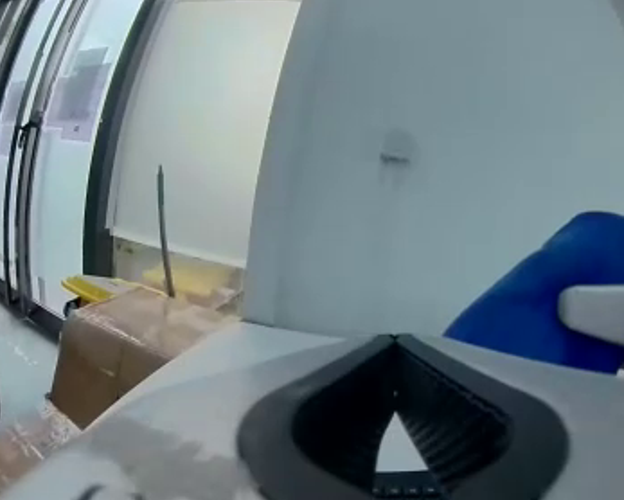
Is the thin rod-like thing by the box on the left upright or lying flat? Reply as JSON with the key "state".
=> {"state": "upright"}
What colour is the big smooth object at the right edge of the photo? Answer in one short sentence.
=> It is blue.
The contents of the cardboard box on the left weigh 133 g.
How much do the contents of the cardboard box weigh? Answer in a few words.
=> 133 g
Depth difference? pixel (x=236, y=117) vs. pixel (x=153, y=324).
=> roughly 37.4 cm
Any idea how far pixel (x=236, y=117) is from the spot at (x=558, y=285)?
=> roughly 117.8 cm
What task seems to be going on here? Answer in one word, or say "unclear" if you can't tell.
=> Unclear
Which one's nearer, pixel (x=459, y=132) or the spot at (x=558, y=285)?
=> the spot at (x=558, y=285)
